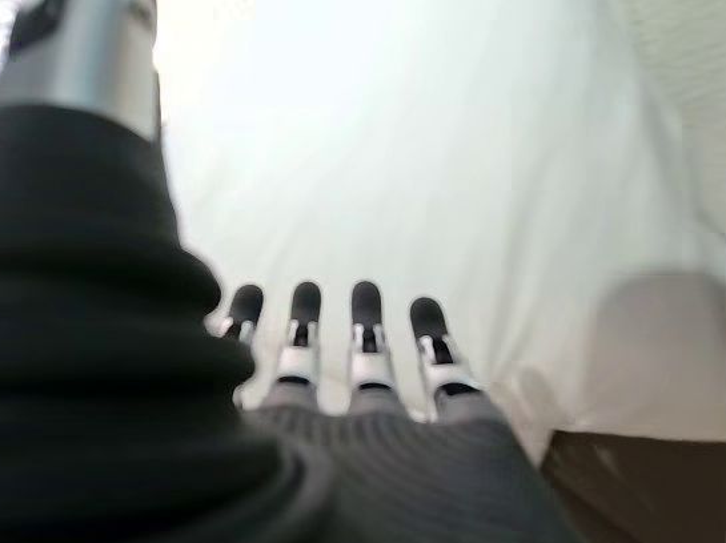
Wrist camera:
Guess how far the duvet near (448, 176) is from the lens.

It's roughly 38.5 cm from the lens.

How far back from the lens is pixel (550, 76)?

Roughly 35.7 cm.

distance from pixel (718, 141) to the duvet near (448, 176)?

Around 19.8 cm.

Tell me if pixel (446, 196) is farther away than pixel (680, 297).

yep

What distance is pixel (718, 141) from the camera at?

I'd say 36.3 cm.

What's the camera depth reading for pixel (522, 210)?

That's 34.8 cm.

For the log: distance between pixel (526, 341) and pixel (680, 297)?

About 9.8 cm, straight-line.

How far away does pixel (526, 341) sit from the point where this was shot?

Estimated at 33.3 cm.

